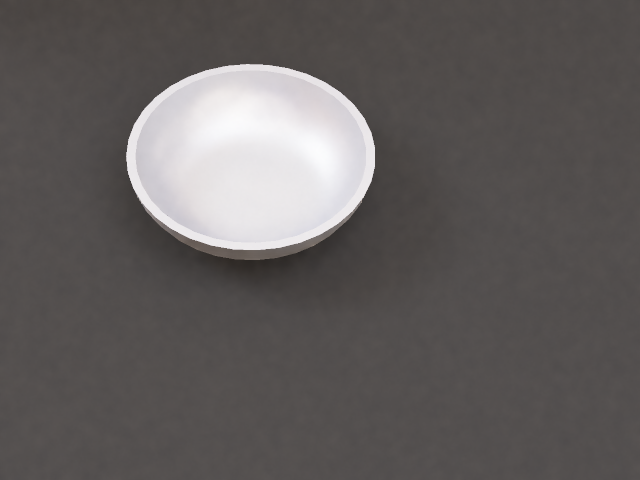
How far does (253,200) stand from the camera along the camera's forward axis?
1.742 ft

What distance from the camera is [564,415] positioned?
0.48 metres

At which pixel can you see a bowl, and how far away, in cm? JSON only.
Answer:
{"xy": [250, 161], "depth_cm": 54.2}

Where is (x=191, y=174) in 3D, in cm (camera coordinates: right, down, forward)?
(-4.4, -2.3, 53.7)

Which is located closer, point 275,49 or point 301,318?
point 301,318

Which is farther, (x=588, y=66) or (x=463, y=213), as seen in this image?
(x=588, y=66)

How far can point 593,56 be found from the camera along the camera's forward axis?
0.58 meters

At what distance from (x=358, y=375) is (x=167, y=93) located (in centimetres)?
12.1

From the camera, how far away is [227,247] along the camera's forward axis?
49.3 centimetres

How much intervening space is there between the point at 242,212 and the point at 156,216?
3.8 centimetres

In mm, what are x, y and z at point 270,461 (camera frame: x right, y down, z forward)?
(-15, 67, 472)

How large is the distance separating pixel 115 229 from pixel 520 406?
0.15 metres

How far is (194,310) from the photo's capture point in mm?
506

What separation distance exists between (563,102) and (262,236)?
0.421 ft

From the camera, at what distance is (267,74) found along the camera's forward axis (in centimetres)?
54.3

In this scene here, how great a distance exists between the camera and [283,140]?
0.55 meters

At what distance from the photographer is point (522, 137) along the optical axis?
55.8 cm

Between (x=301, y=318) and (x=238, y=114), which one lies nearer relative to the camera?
(x=301, y=318)
